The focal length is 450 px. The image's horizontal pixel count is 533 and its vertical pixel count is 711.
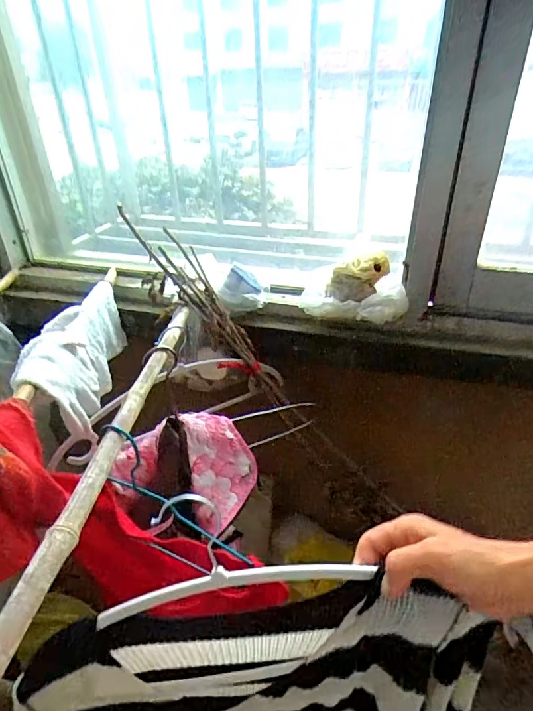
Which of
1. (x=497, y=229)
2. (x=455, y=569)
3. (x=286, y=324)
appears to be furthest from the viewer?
(x=497, y=229)

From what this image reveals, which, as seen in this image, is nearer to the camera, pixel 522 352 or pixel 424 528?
pixel 424 528

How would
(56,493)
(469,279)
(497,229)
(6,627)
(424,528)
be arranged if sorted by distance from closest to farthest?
(6,627)
(424,528)
(56,493)
(469,279)
(497,229)

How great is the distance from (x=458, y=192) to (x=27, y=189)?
0.819 m

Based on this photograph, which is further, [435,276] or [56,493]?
[435,276]

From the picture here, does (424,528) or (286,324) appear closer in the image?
(424,528)

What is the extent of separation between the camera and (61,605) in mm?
553

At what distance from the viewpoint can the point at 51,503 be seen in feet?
1.637

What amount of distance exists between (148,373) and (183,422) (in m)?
0.162

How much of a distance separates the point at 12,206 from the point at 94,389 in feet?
1.623

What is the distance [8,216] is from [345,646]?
939 millimetres

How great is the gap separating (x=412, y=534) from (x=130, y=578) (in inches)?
14.47

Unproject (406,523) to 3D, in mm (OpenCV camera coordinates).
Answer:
(114, 137, 365)

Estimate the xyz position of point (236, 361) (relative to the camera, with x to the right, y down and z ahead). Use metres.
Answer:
(-0.051, 0.011, 0.755)

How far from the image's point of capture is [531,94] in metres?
0.771

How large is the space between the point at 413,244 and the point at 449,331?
150mm

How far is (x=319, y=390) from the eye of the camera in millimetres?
807

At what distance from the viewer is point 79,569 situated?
55.1cm

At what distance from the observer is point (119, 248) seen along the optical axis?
3.803ft

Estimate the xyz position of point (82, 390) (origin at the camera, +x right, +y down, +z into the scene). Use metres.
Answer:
(-0.256, 0.048, 0.621)

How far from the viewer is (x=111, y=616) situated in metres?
0.364

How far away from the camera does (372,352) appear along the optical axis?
2.445 feet

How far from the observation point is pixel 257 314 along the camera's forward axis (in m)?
0.776
